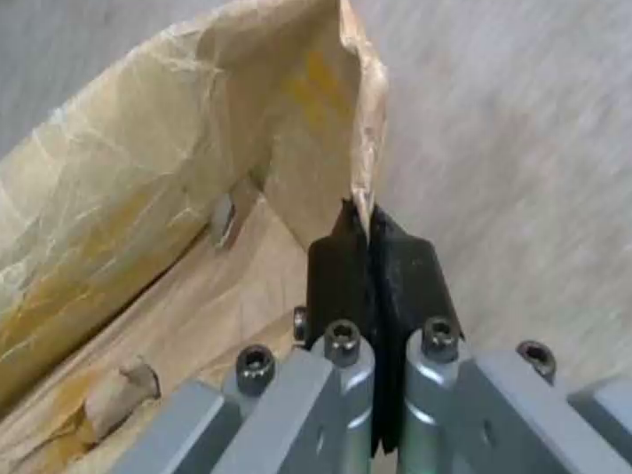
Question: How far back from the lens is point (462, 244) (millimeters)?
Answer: About 181mm from the camera.

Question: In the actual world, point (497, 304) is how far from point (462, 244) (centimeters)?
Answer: Somewhere around 2.3cm.

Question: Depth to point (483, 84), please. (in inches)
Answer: 7.9in.

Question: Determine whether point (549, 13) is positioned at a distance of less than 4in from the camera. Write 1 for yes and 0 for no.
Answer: 0

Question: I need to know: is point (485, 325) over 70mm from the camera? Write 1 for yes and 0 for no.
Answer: 1

